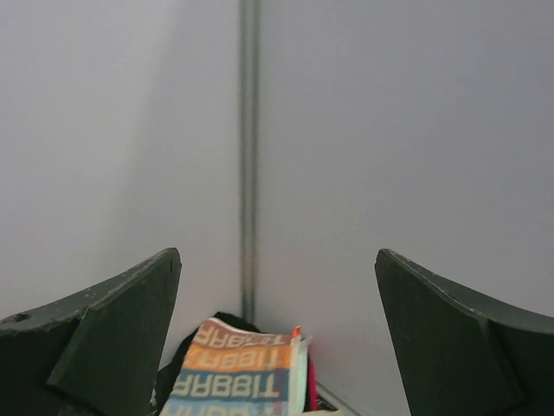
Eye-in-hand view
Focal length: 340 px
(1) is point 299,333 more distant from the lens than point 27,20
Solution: Yep.
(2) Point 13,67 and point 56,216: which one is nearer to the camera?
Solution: Point 13,67, by the look of it.
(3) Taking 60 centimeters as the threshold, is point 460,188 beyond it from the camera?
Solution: Nope.
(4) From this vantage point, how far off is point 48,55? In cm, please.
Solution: It's about 40.1 centimeters away.
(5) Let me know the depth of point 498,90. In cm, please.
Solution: Roughly 38.9 centimeters from the viewpoint.
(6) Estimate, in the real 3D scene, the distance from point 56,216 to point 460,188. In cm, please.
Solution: 54.7 centimeters
